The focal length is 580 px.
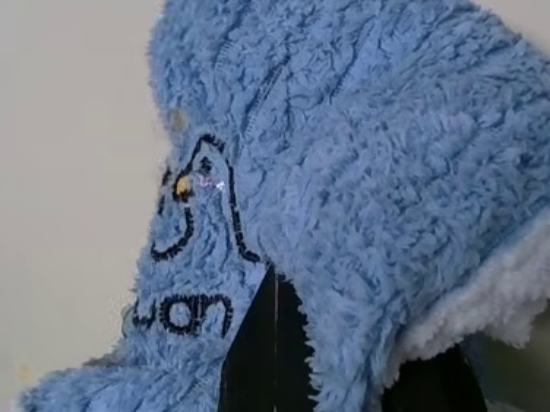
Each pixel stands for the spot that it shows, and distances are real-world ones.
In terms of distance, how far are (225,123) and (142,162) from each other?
0.066m

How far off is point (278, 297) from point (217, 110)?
47 millimetres

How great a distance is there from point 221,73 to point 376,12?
0.034m

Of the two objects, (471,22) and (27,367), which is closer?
(471,22)

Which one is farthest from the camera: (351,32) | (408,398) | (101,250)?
(101,250)

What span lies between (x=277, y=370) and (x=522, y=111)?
0.182 ft

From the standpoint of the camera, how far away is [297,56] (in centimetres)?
11.3

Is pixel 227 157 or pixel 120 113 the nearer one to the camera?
pixel 227 157

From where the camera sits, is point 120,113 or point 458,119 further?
point 120,113

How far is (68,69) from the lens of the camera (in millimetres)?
203

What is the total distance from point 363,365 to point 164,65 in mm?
86

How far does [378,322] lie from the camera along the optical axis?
0.266 feet

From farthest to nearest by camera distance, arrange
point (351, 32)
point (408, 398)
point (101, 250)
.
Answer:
point (101, 250)
point (351, 32)
point (408, 398)

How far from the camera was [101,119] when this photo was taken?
19.0 centimetres

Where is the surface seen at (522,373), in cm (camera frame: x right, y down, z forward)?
(5.3, 3.6, 12.1)

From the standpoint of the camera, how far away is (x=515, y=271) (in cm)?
8.4

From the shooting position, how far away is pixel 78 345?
0.175 meters

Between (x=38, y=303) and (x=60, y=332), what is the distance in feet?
0.047

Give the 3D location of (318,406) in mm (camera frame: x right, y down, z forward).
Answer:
(6, 28, 78)

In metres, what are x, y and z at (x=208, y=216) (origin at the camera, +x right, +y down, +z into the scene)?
(-0.014, 0.002, 0.124)

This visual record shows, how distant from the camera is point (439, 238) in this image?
0.087 m

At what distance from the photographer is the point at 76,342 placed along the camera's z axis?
6.90 inches

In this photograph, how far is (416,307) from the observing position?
0.083 meters
